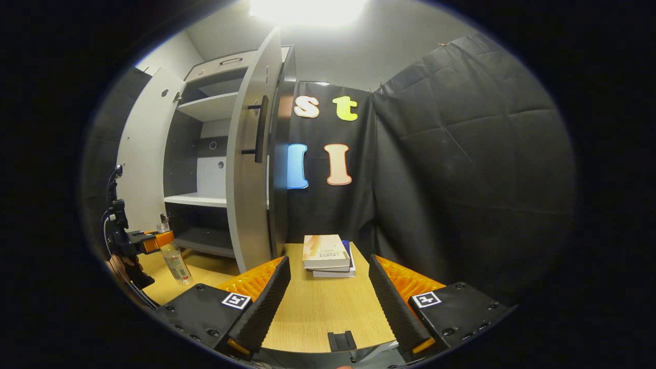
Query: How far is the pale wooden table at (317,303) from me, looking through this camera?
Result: Looks like 38.1 centimeters.
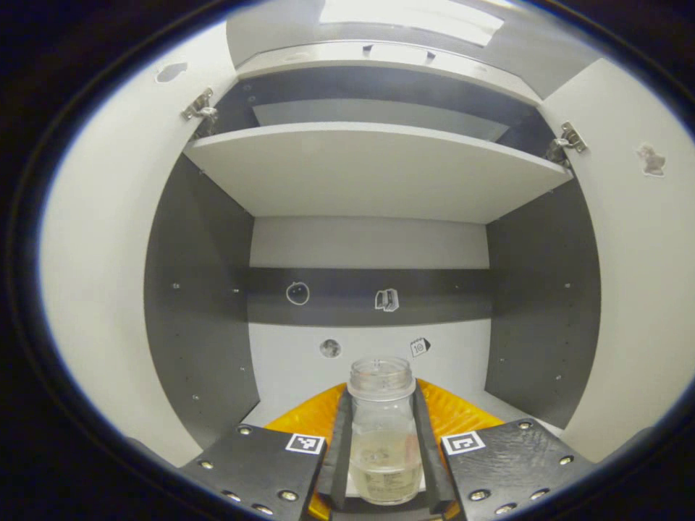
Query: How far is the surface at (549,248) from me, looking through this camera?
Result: Looks like 26.3 centimeters.
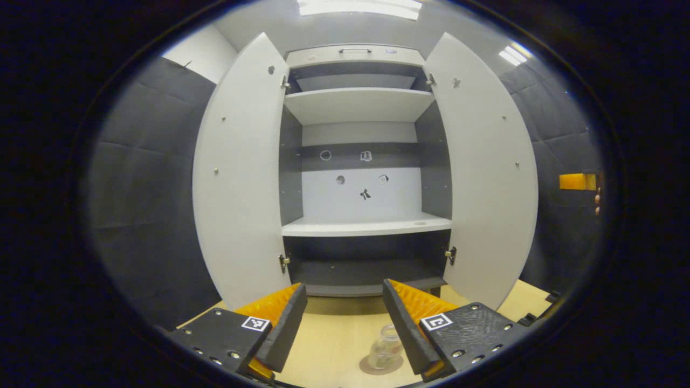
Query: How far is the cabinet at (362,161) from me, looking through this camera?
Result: Looks like 71.3 centimeters.
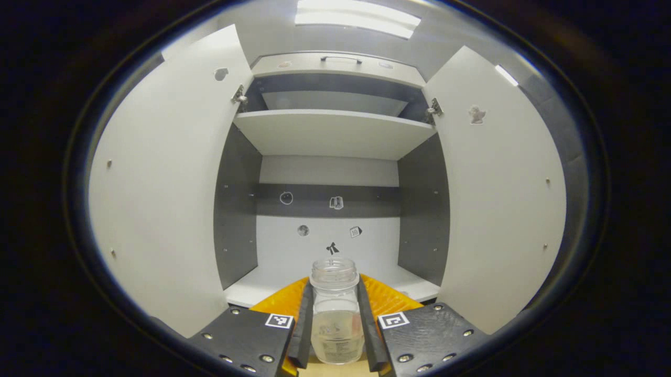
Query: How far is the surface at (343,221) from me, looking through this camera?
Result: Looks like 55.8 centimeters.
